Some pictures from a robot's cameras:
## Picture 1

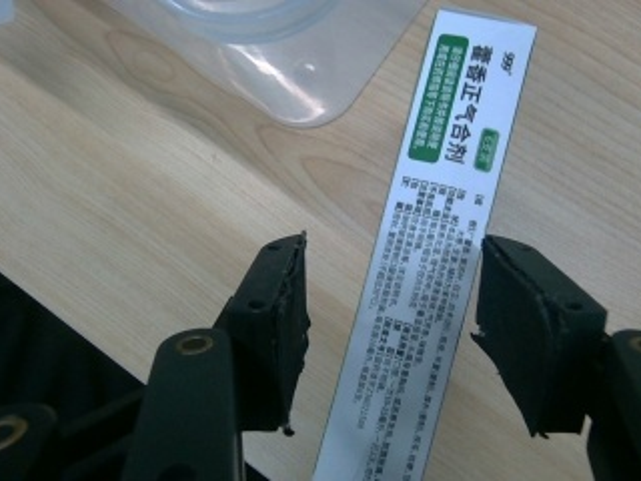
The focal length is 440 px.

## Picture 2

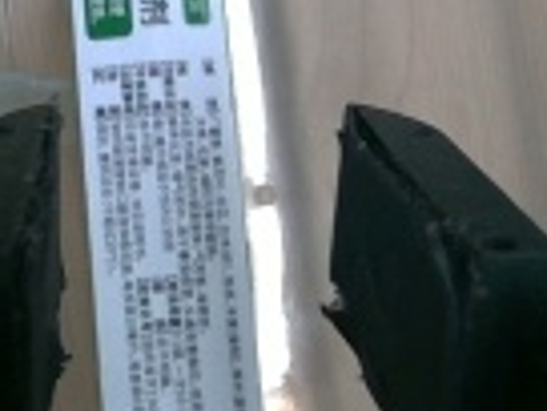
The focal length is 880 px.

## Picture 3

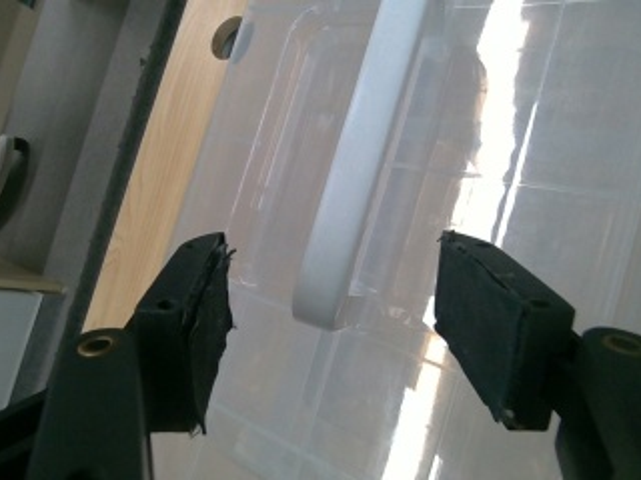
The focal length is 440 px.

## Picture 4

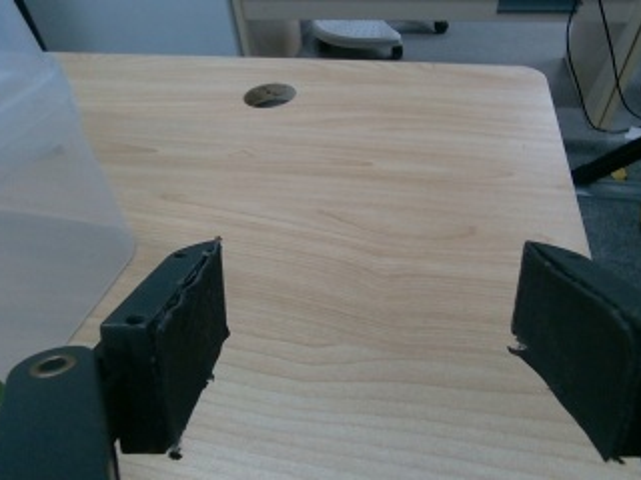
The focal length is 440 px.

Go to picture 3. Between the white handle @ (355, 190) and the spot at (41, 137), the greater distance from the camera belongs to the spot at (41, 137).
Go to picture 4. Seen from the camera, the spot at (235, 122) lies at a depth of 38.1 centimetres.
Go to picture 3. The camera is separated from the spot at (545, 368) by 7.5 centimetres.
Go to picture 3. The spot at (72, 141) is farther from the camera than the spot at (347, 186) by 140.9 centimetres.
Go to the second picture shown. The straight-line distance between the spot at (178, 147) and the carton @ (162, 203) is 1.0 centimetres.
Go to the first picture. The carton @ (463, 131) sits 11.3 centimetres from the camera.
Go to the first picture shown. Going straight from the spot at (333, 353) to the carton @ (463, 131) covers 12.8 centimetres.
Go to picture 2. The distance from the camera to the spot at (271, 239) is 25.1 centimetres.
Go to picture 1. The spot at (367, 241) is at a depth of 20.7 centimetres.
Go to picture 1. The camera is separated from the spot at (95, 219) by 22.8 centimetres.
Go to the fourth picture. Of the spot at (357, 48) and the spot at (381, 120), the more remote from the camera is the spot at (357, 48).
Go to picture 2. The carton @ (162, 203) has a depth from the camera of 15.0 centimetres.
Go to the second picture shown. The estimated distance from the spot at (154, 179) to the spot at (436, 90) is 13.5 centimetres.
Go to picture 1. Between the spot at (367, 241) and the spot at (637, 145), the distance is 13.6 centimetres.
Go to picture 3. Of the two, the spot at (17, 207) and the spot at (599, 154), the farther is the spot at (17, 207).
